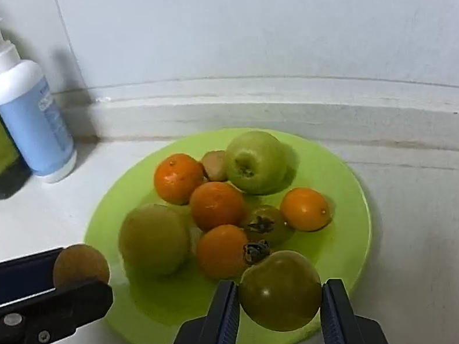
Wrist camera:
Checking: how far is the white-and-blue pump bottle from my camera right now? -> 28.4 centimeters
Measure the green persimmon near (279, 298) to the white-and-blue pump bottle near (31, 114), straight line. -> 31.8 centimeters
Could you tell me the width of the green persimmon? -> 2.8 centimeters
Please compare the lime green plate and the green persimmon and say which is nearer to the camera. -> the green persimmon
